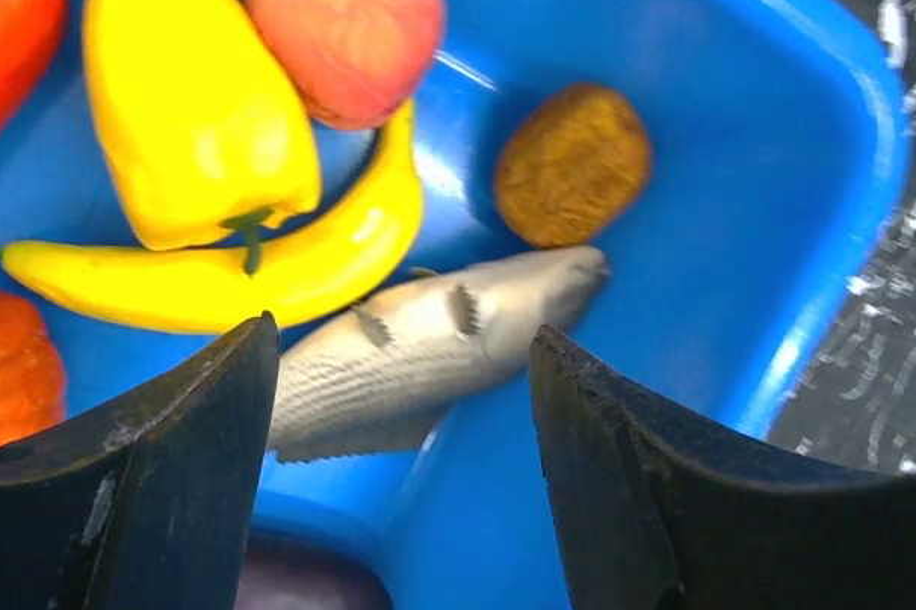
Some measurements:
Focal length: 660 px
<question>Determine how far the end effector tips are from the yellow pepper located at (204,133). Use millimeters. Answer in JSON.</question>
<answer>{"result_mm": 89}</answer>
